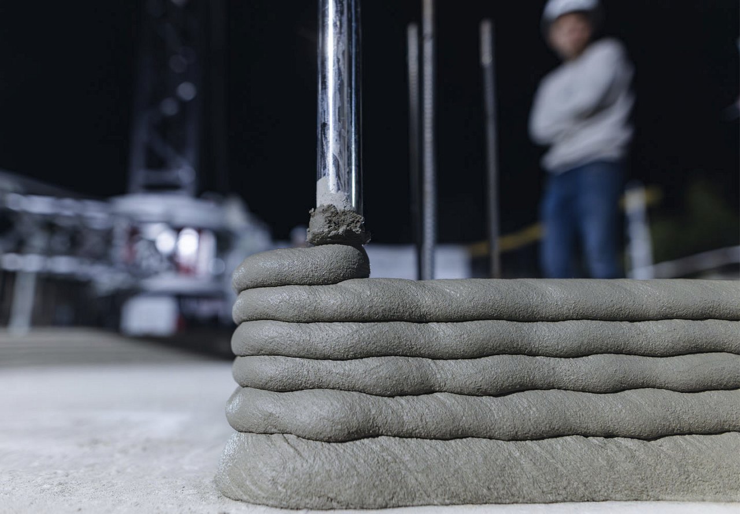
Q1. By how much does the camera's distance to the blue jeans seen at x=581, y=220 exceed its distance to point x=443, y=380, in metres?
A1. 0.92 meters

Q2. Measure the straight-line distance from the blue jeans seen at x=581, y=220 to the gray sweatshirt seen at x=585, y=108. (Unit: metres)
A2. 0.49 meters

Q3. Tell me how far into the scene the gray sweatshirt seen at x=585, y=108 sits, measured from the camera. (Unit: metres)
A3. 2.48 meters

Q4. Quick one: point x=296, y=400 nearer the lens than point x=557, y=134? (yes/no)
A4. yes

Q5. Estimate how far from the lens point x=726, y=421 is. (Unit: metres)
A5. 1.56 meters

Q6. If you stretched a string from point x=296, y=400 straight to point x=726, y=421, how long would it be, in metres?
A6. 1.16 meters

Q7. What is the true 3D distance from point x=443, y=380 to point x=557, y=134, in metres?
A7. 1.54 meters

